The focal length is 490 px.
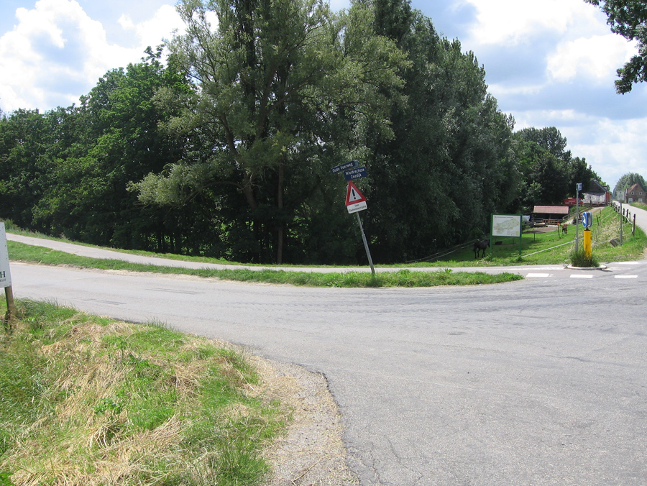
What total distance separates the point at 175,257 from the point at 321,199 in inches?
442

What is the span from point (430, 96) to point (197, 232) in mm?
19851

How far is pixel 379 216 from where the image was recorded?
3456cm

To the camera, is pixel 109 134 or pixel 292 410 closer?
pixel 292 410

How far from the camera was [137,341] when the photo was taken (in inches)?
266

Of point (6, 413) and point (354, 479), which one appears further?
point (6, 413)

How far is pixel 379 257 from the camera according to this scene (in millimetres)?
37719

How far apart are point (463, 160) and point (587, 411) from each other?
119ft

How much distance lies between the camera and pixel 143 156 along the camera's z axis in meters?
34.3

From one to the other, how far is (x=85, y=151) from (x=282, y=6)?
26.7 m

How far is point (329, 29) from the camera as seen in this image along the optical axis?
2836 centimetres

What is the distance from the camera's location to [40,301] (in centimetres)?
971

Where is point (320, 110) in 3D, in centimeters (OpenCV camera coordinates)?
(-20, -836, 3059)

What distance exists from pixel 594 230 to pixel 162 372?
2880 cm

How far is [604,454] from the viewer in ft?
12.6

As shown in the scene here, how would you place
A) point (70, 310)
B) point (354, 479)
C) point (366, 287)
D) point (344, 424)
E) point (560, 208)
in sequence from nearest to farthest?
point (354, 479) < point (344, 424) < point (70, 310) < point (366, 287) < point (560, 208)

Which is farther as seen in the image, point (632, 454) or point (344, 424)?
point (344, 424)

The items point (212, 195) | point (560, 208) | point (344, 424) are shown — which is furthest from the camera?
point (560, 208)

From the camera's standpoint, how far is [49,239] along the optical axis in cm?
2780

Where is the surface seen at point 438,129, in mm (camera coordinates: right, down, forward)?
(7991, -7891, 33625)

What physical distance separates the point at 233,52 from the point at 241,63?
770mm

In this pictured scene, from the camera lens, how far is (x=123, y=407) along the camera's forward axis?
4.71 meters

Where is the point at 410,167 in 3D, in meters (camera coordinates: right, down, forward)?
(6.12, -5.27, 34.03)
